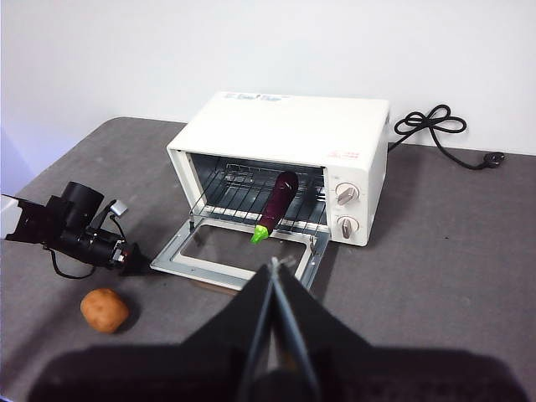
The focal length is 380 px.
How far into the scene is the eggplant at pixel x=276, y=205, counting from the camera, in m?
The depth is 0.657 m.
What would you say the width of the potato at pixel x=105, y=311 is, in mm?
80 mm, roughly.
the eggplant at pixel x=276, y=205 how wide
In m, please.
0.036 m wide.
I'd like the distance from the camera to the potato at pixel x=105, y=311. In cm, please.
61.5 cm from the camera.
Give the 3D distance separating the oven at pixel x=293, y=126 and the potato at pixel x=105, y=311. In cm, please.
Looks like 44.1 cm.
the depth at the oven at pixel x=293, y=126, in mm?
The depth is 665 mm.
